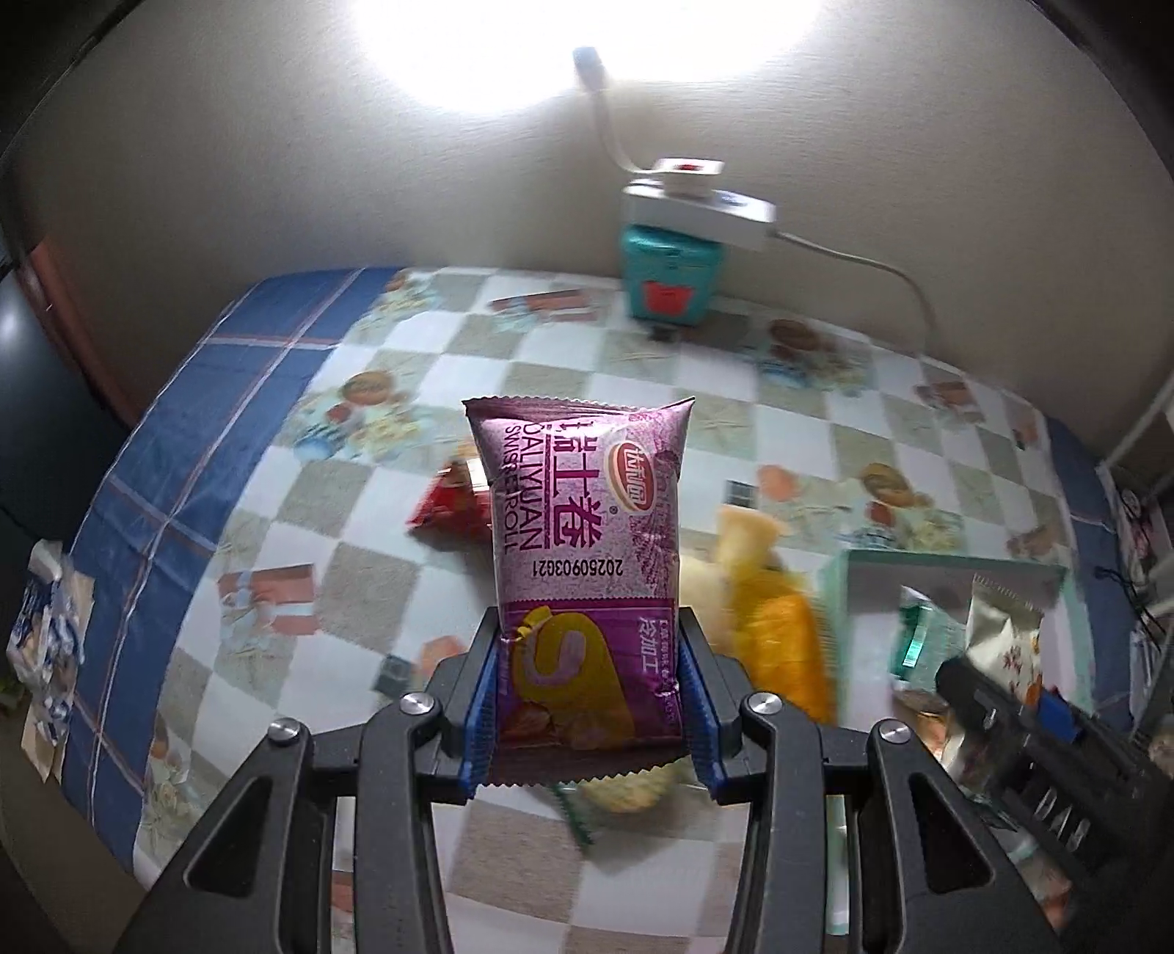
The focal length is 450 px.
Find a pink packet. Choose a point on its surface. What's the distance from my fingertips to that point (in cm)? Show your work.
Where the fingertips would meet: at (584, 622), depth ~ 13.1 cm
Pink packet: at (580, 475), depth ~ 10.2 cm
Ahead = object depth - fingertip depth = 10.2 - 13.1 = -2.9 cm
Right of the fingertips ~ -0.1 cm
Down from the fingertips ~ -4.1 cm
Total distance = sqrt(ahead**2 + right**2 + down**2) = sqrt((-2.9)**2 + (-0.1)**2 + (-4.1)**2) = 5.0 cm
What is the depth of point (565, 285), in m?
0.418
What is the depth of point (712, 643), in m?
0.213
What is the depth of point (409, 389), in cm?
34.2
